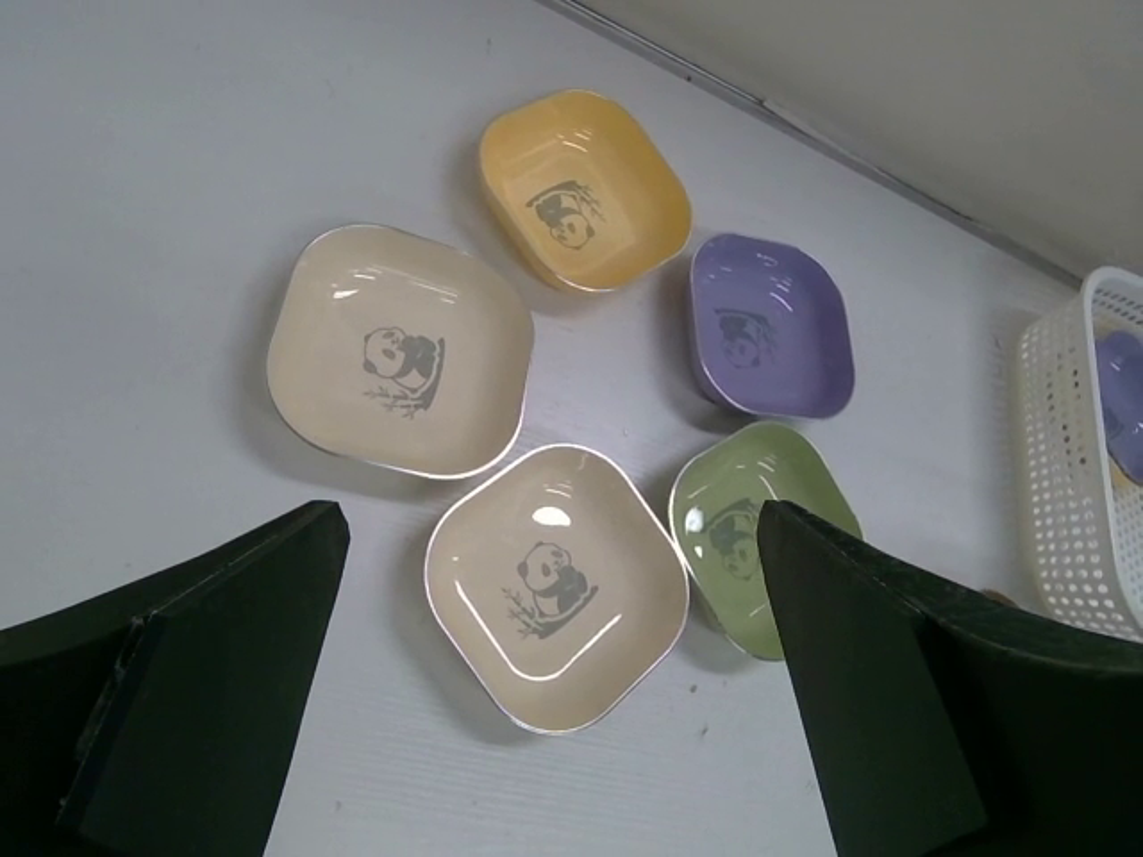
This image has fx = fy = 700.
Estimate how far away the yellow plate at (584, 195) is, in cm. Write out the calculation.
Actual span ≈ 13.8 cm
Edges: (524, 108), (641, 274)
Span in pixels = √((641 - 524)² + (274 - 108)²) = 203 px
Distance = focal length · actual span / span in pixels = 700 · 13.8 / 203 = 47.6 cm
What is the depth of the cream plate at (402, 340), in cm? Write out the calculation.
Actual span ≈ 14.2 cm
Edges: (279, 319), (524, 382)
Span in pixels = √((524 - 279)² + (382 - 319)²) = 253 px
Distance = focal length · actual span / span in pixels = 700 · 14.2 / 253 = 39.3 cm
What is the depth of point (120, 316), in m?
0.368
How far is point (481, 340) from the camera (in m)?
0.443
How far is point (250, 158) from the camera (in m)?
0.420
